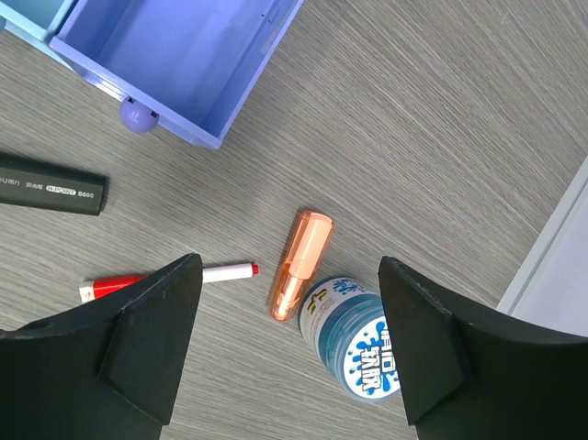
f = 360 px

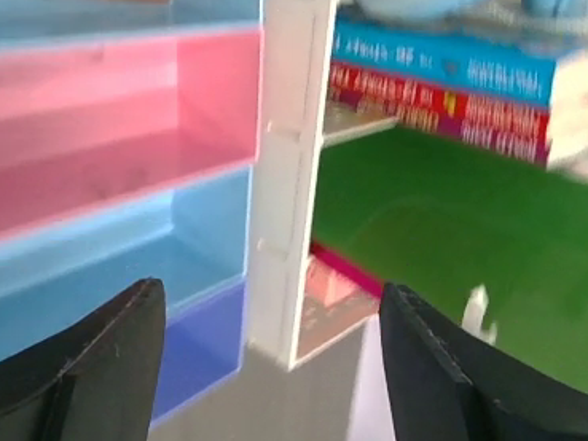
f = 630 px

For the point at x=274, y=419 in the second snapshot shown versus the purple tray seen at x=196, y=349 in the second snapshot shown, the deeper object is the point at x=274, y=419 in the second snapshot shown.
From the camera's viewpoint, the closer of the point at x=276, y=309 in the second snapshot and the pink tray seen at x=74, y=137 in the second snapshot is the pink tray seen at x=74, y=137 in the second snapshot.
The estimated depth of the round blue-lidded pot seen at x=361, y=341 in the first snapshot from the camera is 0.222m.
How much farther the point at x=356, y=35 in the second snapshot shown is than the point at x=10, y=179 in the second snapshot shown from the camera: 0.055m.
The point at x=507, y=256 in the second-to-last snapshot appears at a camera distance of 0.355m.
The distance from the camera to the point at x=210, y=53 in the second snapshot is 0.347m.
